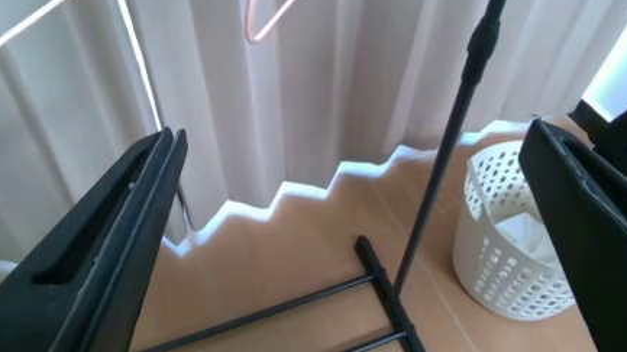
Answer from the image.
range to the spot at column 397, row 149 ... 155.5 cm
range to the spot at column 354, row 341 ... 119.3 cm
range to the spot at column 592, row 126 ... 167.2 cm
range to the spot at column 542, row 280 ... 103.4 cm
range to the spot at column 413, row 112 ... 142.2 cm
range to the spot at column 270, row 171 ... 129.8 cm
